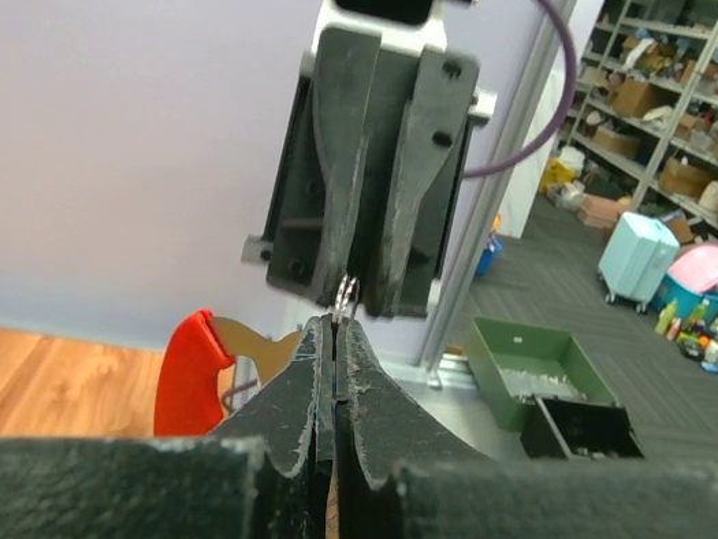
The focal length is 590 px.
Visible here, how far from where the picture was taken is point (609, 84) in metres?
5.496

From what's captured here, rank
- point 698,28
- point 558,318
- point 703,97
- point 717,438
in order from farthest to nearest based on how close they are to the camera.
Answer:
point 698,28, point 703,97, point 558,318, point 717,438

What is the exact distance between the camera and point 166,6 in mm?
679

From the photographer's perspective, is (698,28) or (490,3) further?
(698,28)

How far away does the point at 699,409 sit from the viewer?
109.13 inches

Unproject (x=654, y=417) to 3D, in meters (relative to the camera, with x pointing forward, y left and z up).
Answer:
(2.620, -1.287, -0.647)

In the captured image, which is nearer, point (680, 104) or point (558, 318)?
point (558, 318)

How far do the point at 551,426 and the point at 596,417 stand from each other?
110 mm

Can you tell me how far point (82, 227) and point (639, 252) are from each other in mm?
3455

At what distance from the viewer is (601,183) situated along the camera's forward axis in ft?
17.786

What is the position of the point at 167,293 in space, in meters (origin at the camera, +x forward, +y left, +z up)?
(0.845, 0.277, -0.034)

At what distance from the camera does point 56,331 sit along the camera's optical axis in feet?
2.800

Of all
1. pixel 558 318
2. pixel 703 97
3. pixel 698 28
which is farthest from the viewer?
pixel 698 28

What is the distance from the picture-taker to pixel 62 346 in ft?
2.514

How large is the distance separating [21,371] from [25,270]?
165mm

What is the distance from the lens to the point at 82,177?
2.485 feet

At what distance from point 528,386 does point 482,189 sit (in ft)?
1.162

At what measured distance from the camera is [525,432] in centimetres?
83.0

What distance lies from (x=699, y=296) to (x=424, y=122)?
3820 millimetres

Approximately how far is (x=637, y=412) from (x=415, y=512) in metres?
2.914

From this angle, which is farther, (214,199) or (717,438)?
(717,438)

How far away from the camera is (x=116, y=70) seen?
704 mm

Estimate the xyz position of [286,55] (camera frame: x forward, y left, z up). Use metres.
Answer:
(0.720, 0.090, 0.264)
